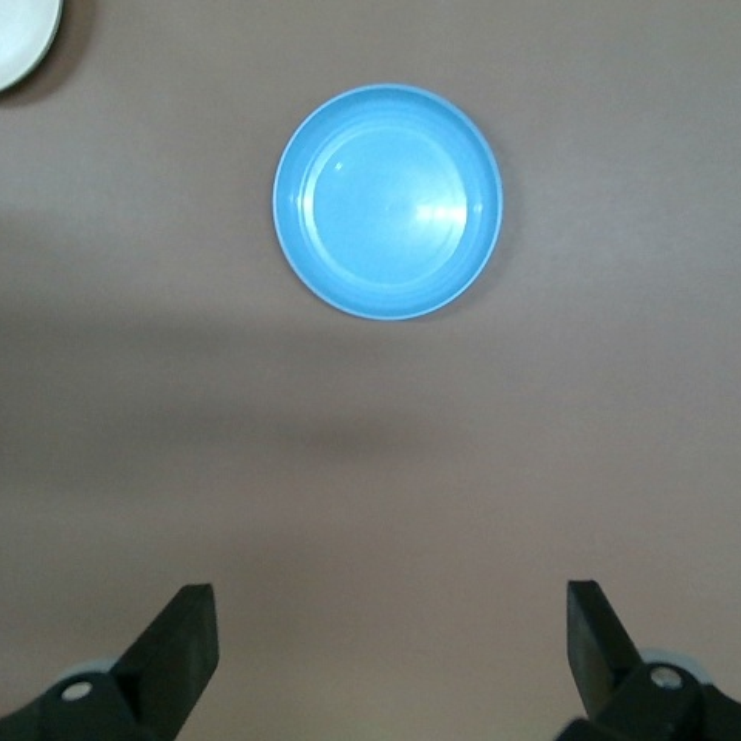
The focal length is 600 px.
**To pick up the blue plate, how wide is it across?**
Approximately 7.7 inches.

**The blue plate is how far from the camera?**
Approximately 20.9 inches.

